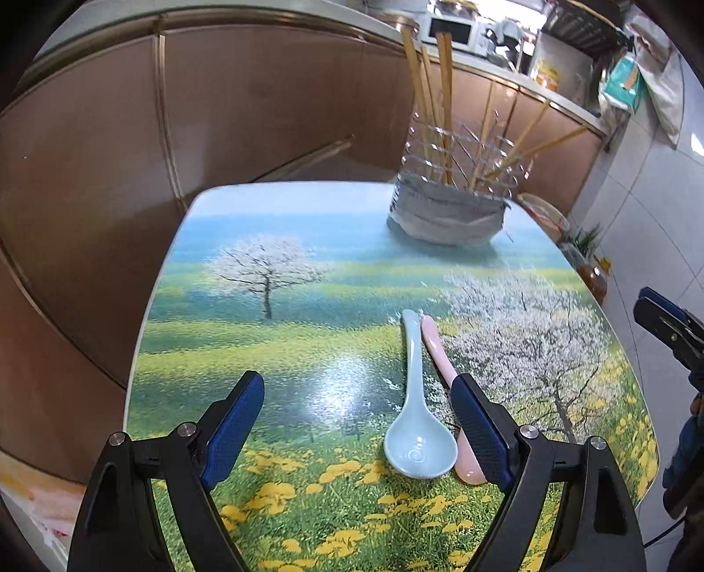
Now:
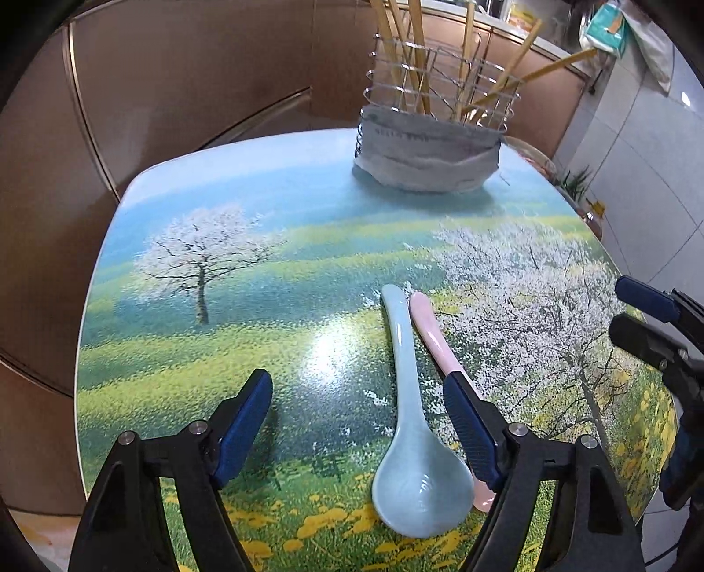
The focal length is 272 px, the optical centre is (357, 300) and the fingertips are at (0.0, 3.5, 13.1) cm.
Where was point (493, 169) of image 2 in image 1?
[497, 229]
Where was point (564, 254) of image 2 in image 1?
[553, 300]
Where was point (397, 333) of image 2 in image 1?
[410, 342]
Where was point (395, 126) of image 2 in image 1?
[423, 191]
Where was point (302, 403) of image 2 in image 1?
[338, 381]
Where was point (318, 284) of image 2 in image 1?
[356, 302]
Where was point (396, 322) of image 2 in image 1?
[410, 335]
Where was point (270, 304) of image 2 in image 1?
[321, 311]
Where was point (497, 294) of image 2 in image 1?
[488, 325]
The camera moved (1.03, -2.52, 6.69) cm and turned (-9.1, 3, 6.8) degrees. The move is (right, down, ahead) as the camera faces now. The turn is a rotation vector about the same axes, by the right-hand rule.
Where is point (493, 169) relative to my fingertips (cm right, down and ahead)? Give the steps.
In image 1: (497, 229)
Lens distortion: too large to triangulate
Depth by eye ≈ 23.0 cm
Right of the camera ≈ 13.9 cm
Down from the camera ≈ -13.4 cm
From the fingertips = (right, down, depth) - fingertips = (13.9, -13.4, 23.0) - (0.0, 3.5, 13.1) = (13.9, -16.9, 9.9) cm
Between the fingers? no
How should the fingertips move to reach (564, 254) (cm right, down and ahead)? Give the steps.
In image 1: (553, 300)
Lens distortion: too large to triangulate
Depth by eye ≈ 23.4 cm
Right of the camera ≈ 23.0 cm
Down from the camera ≈ -5.1 cm
From the fingertips = (right, down, depth) - fingertips = (23.0, -5.1, 23.4) - (0.0, 3.5, 13.1) = (23.0, -8.6, 10.3) cm
Between the fingers? no
